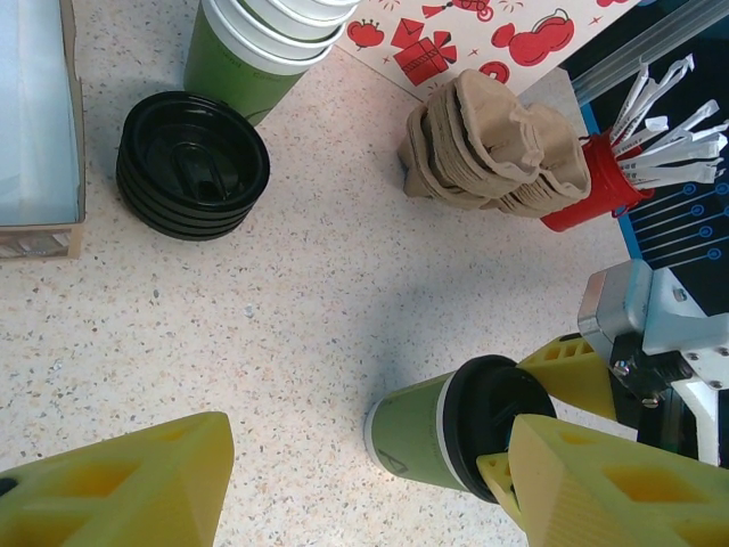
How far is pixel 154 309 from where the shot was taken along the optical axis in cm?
28.7

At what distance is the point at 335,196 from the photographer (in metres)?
0.40

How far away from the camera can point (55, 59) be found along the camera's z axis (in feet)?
0.89

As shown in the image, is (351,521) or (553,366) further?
(351,521)

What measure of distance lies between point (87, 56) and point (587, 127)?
802mm

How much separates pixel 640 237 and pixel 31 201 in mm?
842

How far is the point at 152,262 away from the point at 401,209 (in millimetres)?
241

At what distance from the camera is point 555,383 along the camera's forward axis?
280 millimetres

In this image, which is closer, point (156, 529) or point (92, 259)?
point (156, 529)

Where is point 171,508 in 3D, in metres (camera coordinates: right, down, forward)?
(-0.030, 0.036, 0.067)

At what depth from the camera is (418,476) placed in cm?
29.3

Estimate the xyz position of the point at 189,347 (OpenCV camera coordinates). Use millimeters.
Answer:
(-115, 49, 292)

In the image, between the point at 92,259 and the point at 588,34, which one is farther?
the point at 588,34

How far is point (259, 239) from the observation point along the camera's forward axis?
0.34m

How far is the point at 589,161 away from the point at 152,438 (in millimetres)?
564

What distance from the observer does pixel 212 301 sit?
310 millimetres

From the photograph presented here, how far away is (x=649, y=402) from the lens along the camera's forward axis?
17.3 centimetres

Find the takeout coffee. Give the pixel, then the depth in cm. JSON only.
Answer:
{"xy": [416, 439], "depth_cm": 28.0}
